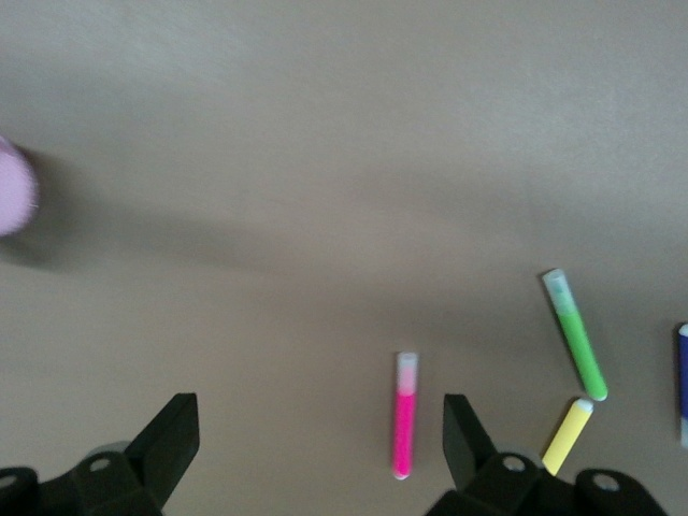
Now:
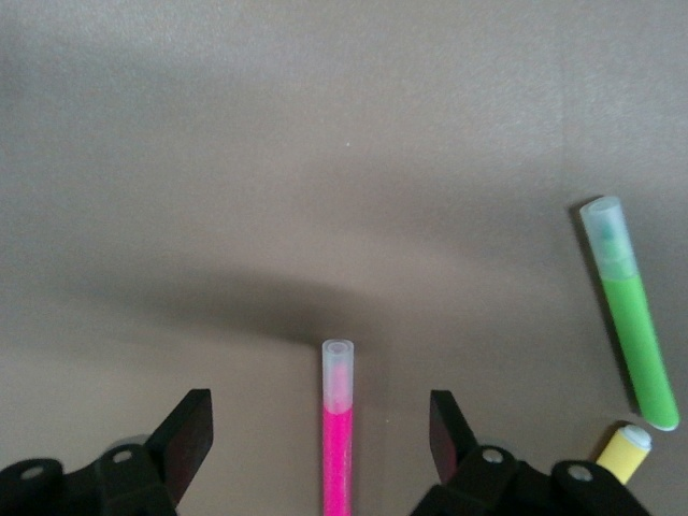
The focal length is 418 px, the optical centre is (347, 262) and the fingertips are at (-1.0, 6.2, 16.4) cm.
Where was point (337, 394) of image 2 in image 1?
[406, 384]
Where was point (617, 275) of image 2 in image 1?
[565, 312]
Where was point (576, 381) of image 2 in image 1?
[546, 373]
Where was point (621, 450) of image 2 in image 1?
[576, 415]
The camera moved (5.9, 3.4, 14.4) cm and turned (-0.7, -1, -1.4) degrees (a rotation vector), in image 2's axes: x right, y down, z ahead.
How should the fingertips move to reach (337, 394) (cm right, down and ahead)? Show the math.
In image 1: (406, 384)
Lens distortion: small
Corrected for the turn = (406, 384) rotated by (0.7, 1, 1.4) degrees = (410, 380)
Shift in x = 410 - 337 = 73 px
Pixels from centre = 410 - 347 = 63 px
Depth = (focal length × move right - pixels from centre × move ahead) / shift = (418 × 5.9 - 63 × 14.4) / 73 = (2466.2 - 907.2) / 73 = 1559 / 73 = 21.4 cm
Right of the camera = (x - centre x) × depth / focal length = (337 - 347) × 21.4 / 418 = -0.5 cm
Down from the camera = (y - centre y) × depth / focal length = (394 - 262) × 21.4 / 418 = 6.8 cm
From the fingertips = (right, down, depth) - fingertips = (-0.5, 6.8, 21.4) - (-1.0, 6.2, 16.4) = (0.5, 0.6, 5.0) cm
Would closing now pinch that exact spot? no
